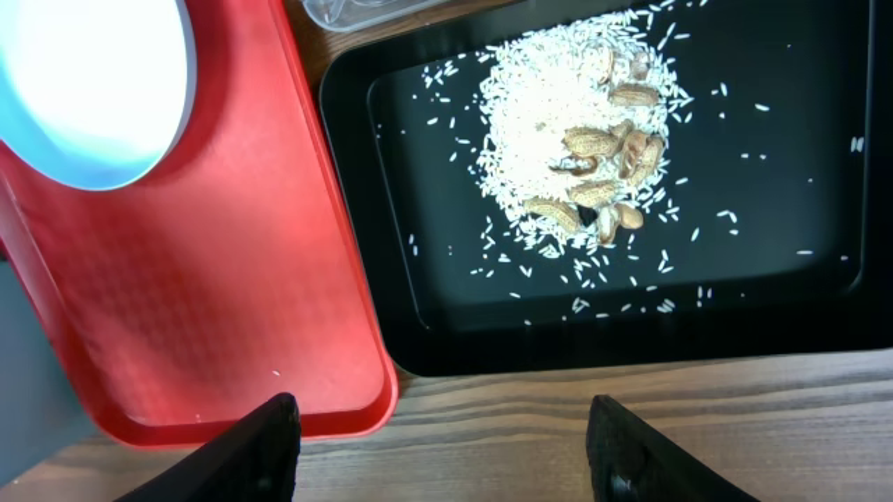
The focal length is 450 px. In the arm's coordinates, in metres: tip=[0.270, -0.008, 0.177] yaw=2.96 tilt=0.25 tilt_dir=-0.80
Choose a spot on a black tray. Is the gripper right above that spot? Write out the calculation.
Black tray: pixel (796, 304)
Going straight down, the gripper lands at: (506, 222)
Error right in the picture ≈ 0.159 m
Error up in the picture ≈ -0.036 m
Picture right, in the arm's axes = (cos(yaw), sin(yaw)) = (cos(2.96), sin(2.96)) = (-0.984, 0.181)
Picture up, in the arm's axes = (-sin(yaw), cos(yaw)) = (-0.181, -0.984)
Move = error right × picture right + error up × picture up = 0.159 × (-0.984, 0.181) + (-0.036) × (-0.181, -0.984) = (-0.150, 0.064) m
Target = tip + move = (0.270, -0.008) + (-0.150, 0.064) = (0.120, 0.056) m
Length of the move = √((-0.150)² + 0.064²) = 0.163 m
Lined up (within 0.02 m)? 0.163 ≥ 0.02, so no
